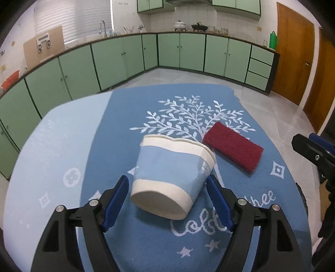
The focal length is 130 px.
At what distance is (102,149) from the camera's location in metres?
0.172

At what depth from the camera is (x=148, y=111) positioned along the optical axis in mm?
233

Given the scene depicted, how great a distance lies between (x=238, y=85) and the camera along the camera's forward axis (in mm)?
1681

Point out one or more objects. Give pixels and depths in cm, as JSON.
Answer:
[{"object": "paper cup", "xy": [174, 176], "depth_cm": 9.9}, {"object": "blue tablecloth", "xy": [134, 108], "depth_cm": 24.2}]

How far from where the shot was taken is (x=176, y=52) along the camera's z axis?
187.6 cm

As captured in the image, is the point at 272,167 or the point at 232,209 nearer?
the point at 232,209

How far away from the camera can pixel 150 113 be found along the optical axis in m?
0.230

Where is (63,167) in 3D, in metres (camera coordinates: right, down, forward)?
(-0.163, 0.040, 0.147)

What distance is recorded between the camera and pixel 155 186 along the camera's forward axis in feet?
0.296

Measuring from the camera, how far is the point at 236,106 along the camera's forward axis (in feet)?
0.796

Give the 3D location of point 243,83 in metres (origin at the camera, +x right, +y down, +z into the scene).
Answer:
(1.223, -0.942, 1.640)

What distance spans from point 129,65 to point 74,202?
2.045 metres

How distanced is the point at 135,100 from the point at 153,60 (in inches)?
91.21

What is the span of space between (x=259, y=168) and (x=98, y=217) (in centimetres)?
18.6

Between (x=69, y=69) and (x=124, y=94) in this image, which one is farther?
(x=69, y=69)

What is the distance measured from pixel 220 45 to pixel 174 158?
7.034 ft

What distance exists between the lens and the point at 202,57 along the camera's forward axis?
1.720m

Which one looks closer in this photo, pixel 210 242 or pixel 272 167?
pixel 210 242
